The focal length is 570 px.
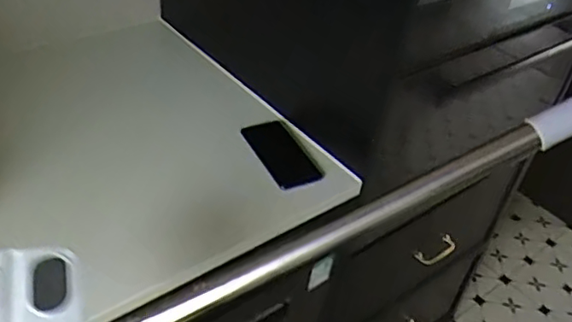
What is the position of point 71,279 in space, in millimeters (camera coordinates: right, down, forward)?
(-177, 98, 469)

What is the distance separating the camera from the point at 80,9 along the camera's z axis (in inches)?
36.62

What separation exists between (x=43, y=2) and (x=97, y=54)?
0.373 feet

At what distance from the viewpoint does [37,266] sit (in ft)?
1.546

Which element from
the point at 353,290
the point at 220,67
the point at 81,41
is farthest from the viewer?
the point at 353,290

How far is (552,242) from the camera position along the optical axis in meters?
2.497

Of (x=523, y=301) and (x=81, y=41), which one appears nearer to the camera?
(x=81, y=41)

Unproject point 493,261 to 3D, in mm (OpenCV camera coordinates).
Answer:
(826, 402, 2281)

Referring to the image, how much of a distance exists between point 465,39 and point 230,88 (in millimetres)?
439

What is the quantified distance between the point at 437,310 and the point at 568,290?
2.123 feet

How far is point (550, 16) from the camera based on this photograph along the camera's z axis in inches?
42.44

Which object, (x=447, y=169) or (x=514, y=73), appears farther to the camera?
(x=514, y=73)

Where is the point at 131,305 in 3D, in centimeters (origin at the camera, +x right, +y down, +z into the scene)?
(-18.7, 17.4, 68.9)

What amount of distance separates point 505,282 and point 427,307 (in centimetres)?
45.9

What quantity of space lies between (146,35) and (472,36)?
0.591m

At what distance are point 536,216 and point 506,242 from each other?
1.041 ft

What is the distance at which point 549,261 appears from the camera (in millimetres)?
2375

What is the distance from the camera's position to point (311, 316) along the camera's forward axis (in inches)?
59.37

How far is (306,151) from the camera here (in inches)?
36.23

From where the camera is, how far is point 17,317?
1.430ft

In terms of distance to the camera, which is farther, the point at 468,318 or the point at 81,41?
the point at 468,318

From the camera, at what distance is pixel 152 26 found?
1051mm

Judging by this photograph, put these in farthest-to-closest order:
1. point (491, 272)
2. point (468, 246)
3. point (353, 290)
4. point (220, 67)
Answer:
point (491, 272) → point (468, 246) → point (353, 290) → point (220, 67)
